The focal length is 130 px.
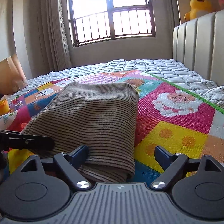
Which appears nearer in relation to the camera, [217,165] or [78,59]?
[217,165]

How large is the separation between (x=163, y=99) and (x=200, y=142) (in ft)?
0.506

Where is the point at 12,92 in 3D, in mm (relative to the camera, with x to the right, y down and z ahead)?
(-910, -182, 906)

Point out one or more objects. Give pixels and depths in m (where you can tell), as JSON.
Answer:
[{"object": "barred window", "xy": [112, 20]}, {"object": "paper bag", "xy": [7, 76]}, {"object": "garment", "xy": [91, 117], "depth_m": 0.159}]

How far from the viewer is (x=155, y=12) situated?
145.0 cm

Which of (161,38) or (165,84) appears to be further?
(161,38)

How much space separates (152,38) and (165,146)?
2.005 meters

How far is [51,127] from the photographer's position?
0.519 ft

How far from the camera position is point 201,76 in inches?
19.07

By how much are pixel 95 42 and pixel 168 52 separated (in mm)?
1190

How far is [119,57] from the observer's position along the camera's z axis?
195.0cm

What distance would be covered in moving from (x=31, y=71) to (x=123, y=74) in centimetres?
193.8

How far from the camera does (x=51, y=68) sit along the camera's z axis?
7.019ft

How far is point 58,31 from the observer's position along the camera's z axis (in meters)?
1.773

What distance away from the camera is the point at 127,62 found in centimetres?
99.5

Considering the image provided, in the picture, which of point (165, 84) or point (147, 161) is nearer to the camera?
point (147, 161)

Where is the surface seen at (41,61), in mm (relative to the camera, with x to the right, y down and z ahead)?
(-1355, -962, 2049)

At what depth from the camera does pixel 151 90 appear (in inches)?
14.74
